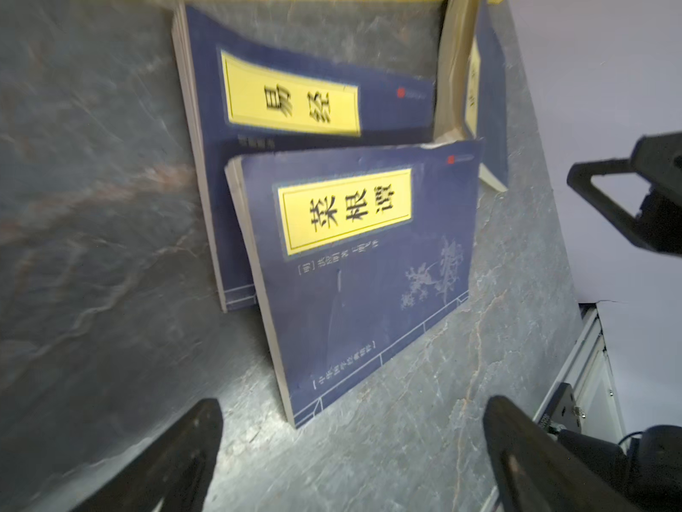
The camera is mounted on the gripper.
Taking pixel 155,431 as the reference, how far behind it is pixel 344,399 in depth (millimeters)? 57 mm
Report the point-to-point distance between pixel 344,399 and pixel 155,431. Report lengths in millimeters. 101 mm
the camera and pixel 515,329 more than 780 mm apart? (Y/N) N
How far back from pixel 131,189 is pixel 591,334 along the optical axis (millimeters)? 355 mm
Say whether pixel 108,401 is located less than 200 mm from the camera that shot this. (Y/N) Y
Is pixel 125,60 in excess of 250 mm from the lens? (Y/N) N
